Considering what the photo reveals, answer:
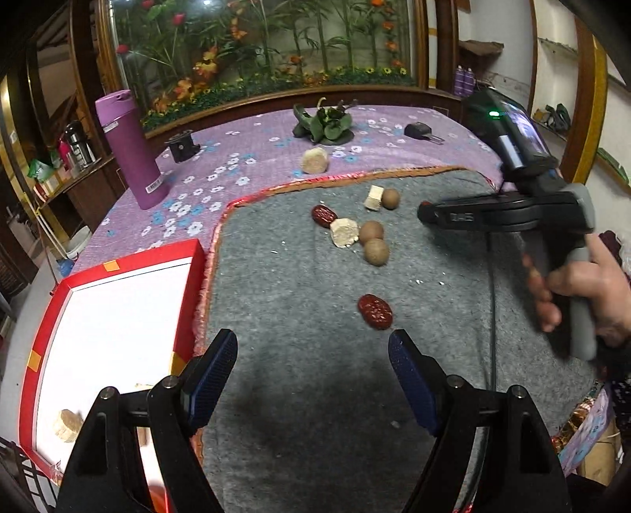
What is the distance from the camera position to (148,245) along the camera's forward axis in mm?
276

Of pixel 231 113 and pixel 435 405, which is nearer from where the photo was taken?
pixel 435 405

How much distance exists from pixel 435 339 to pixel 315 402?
0.095 metres

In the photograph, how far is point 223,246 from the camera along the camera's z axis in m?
0.240

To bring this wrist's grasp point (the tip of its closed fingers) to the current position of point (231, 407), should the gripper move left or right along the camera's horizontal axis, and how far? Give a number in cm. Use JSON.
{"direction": "left", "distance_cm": 5.4}

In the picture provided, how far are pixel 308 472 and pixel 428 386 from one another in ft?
0.326

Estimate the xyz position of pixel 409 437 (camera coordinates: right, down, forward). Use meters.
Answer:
(0.059, 0.105, 0.115)

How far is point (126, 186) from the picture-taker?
1.119 meters

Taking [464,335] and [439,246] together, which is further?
[439,246]

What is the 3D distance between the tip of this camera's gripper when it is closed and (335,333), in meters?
0.045

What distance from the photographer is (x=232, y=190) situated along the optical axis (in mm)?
334

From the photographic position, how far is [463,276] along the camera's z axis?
0.629 feet

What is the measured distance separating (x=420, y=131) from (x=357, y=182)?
0.259 m

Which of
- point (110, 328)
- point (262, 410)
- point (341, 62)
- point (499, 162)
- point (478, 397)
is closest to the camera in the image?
point (478, 397)

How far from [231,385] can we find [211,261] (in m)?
0.127

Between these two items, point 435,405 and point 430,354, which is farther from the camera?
point 430,354

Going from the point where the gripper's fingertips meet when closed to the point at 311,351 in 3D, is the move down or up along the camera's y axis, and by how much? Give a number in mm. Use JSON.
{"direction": "down", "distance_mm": 23}

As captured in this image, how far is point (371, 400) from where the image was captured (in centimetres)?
13.5

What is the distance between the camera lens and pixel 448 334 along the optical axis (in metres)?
0.157

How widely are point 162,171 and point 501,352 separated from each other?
26.16 inches

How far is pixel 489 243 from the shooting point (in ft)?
0.705

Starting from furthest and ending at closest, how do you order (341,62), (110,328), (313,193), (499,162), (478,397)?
(341,62) → (499,162) → (313,193) → (110,328) → (478,397)

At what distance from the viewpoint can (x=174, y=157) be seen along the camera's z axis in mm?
469

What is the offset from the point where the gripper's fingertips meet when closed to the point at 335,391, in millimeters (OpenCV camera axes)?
(15, 45, 12)

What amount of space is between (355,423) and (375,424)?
0.012 metres

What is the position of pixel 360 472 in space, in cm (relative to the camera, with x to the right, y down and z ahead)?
(2.8, 12.1, 10.4)

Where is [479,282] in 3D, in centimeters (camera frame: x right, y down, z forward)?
(15.2, 1.4, 18.5)
